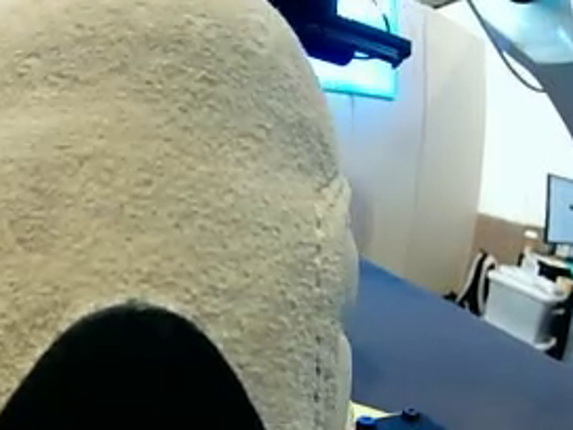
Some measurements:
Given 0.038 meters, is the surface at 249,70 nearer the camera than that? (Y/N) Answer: N
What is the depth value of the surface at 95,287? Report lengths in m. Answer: 0.06 meters
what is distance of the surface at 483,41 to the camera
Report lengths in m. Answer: 2.90 meters
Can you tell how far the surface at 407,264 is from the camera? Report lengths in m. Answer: 2.72 meters
